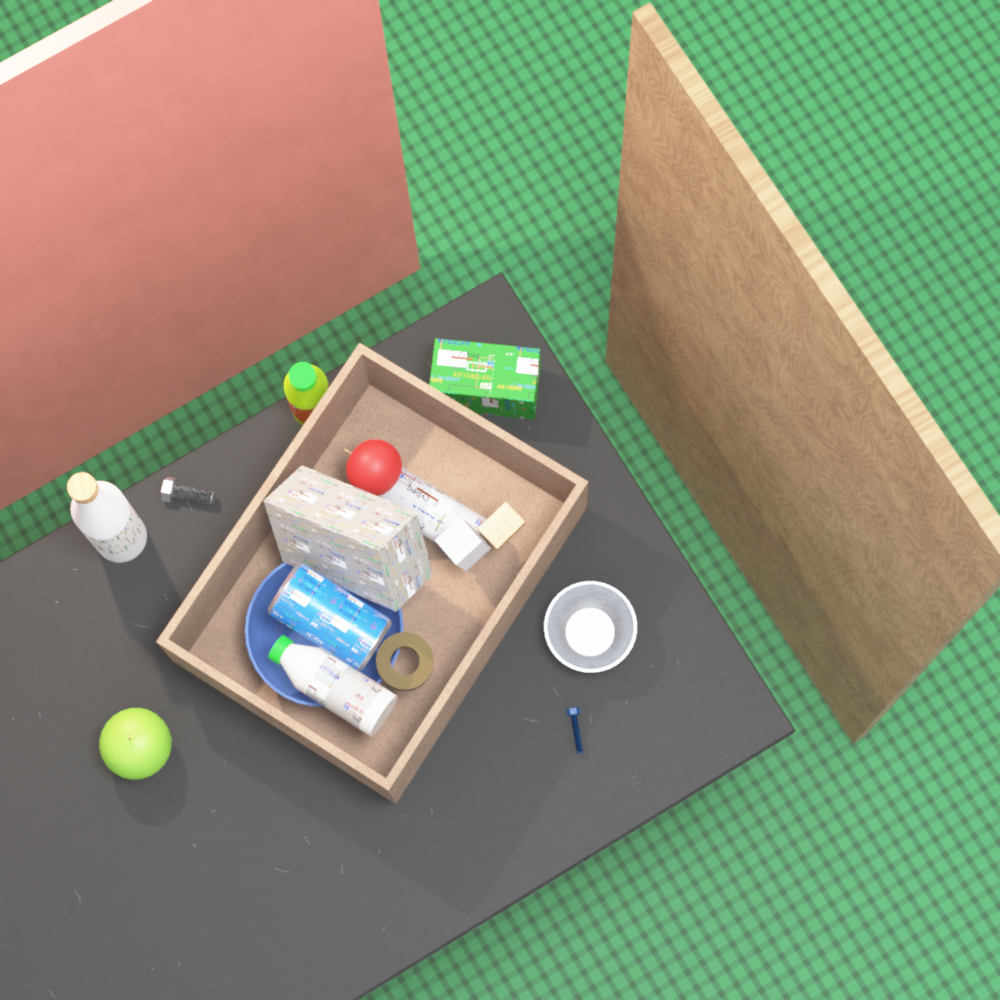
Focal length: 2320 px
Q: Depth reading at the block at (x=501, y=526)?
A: The depth is 2.58 meters.
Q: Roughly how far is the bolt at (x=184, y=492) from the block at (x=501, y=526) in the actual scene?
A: ~0.37 meters
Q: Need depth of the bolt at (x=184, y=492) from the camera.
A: It's 2.65 meters away.
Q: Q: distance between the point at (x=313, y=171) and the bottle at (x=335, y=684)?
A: About 0.73 meters, straight-line.
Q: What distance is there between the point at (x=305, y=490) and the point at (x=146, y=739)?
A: I get 0.32 meters.
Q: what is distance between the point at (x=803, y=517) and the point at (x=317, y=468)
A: Just about 0.58 meters.
